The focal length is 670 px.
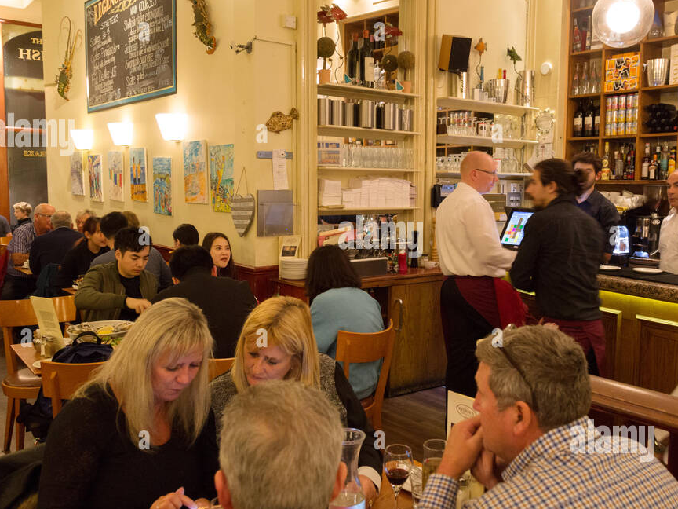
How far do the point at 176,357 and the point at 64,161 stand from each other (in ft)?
26.6

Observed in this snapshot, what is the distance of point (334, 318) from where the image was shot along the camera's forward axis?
347cm

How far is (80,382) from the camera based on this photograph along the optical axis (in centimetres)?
274

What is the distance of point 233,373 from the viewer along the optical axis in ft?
7.49

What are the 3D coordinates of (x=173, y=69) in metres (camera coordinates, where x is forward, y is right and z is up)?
(6.39, -1.53, 1.72)

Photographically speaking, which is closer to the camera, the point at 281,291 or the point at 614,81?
the point at 281,291

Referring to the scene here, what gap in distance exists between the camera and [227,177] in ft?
18.2

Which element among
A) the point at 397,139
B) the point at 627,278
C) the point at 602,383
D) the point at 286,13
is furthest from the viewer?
the point at 397,139

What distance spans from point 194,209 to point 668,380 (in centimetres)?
422

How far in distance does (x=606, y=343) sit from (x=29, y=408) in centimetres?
335

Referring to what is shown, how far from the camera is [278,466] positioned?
45.2 inches

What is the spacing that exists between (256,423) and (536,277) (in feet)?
10.2

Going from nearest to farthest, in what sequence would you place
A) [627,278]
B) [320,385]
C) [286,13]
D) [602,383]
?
[602,383] < [320,385] < [627,278] < [286,13]

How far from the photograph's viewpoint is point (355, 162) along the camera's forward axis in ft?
18.8

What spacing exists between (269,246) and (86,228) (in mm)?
1535

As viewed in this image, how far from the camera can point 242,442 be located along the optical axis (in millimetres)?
1189

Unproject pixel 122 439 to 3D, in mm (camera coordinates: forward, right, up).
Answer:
(1849, -591, -506)

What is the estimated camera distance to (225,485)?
1.31 metres

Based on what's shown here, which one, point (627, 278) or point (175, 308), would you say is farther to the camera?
point (627, 278)

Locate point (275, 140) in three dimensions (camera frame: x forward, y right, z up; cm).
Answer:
(528, -49, 89)

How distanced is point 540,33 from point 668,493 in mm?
6542

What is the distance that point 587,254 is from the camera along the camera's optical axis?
3.76m

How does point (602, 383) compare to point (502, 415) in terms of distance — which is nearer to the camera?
point (502, 415)
